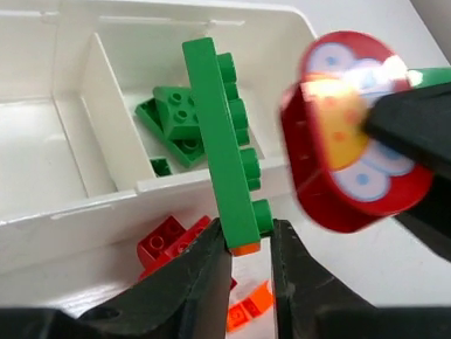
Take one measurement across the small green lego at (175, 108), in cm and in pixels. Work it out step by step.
Physical size ~ 4.2 cm
Endpoints: (171, 87), (183, 140)
Size in pixels = sqrt((183 - 171)**2 + (140 - 87)**2) = 54 px
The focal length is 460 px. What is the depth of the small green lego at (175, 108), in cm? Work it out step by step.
Distance = focal length * physical size / size in pixels = 460 * 4.2 / 54 = 35.8 cm
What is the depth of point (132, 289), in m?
0.089
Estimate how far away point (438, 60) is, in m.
0.701
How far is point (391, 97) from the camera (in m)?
0.147
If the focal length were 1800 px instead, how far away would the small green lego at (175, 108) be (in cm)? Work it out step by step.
Distance = focal length * physical size / size in pixels = 1800 * 4.2 / 54 = 140.0 cm
